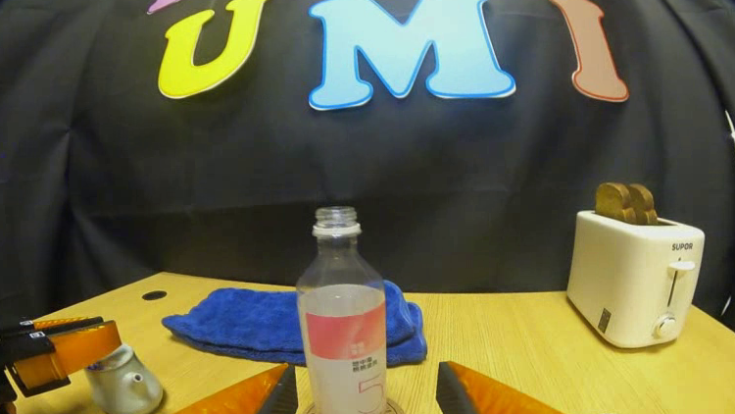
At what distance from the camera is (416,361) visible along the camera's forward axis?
0.296 m

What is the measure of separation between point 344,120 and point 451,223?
0.264 m

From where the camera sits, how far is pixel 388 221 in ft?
1.702

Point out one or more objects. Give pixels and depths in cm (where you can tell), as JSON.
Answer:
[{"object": "clear water bottle", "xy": [344, 337]}, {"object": "wooden table", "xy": [520, 337], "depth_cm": 32.2}, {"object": "small teapot", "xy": [126, 381], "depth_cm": 16.6}, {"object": "folded blue towel", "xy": [246, 328], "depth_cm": 34.1}, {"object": "white toaster", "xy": [632, 287], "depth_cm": 22.5}]

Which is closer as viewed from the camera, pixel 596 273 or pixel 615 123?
pixel 596 273

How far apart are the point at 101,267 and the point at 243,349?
2.839 ft

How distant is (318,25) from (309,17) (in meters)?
0.036

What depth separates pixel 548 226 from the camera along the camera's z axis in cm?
45.0

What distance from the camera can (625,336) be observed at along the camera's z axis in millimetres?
225

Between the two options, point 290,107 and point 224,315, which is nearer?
point 224,315

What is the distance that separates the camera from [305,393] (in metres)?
0.249

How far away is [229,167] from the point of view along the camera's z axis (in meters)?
0.586

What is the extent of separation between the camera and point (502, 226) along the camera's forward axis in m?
0.472

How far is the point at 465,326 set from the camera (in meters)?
0.376

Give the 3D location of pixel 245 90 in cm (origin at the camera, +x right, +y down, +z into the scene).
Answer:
(-24.2, -27.0, 56.0)

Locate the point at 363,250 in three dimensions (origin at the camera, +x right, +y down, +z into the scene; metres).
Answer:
(-0.008, 0.085, 0.537)

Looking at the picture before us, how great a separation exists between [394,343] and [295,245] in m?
0.323

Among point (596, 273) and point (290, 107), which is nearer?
point (596, 273)
